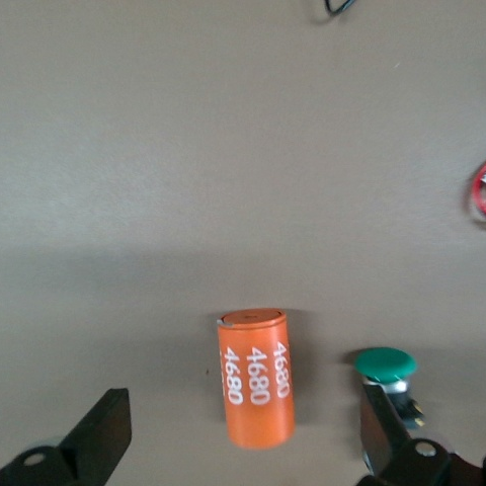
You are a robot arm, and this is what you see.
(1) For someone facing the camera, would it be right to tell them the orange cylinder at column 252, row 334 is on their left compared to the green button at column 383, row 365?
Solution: No
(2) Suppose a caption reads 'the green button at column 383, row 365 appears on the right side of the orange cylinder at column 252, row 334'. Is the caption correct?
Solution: Yes
